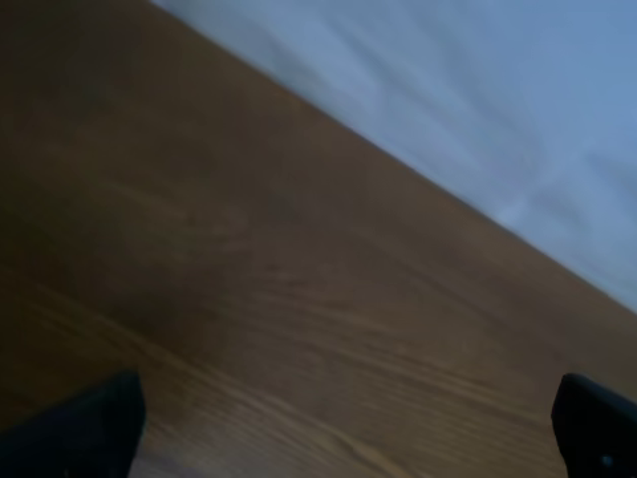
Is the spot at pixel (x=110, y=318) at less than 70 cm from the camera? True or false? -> True
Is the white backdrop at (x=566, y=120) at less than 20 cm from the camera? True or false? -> False
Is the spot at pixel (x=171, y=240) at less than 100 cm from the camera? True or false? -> True
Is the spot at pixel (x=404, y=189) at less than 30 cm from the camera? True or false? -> False
